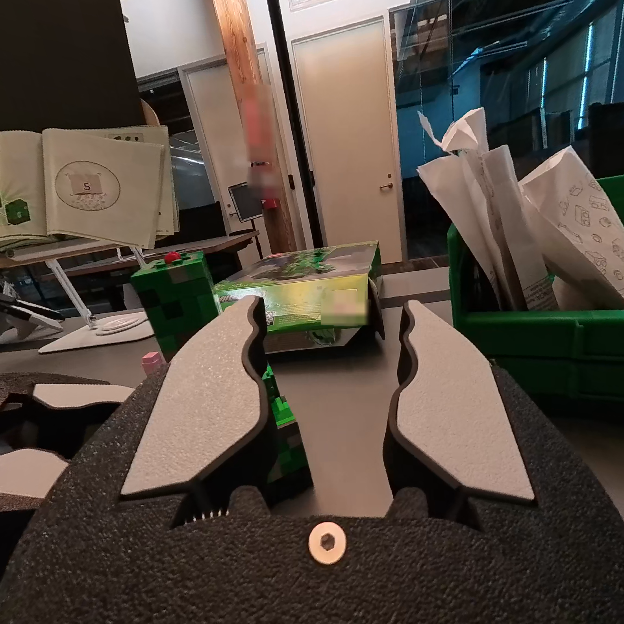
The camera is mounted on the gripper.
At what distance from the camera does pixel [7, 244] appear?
51.8 centimeters.

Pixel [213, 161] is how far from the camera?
391.1 centimeters.

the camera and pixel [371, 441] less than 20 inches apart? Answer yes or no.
Yes.

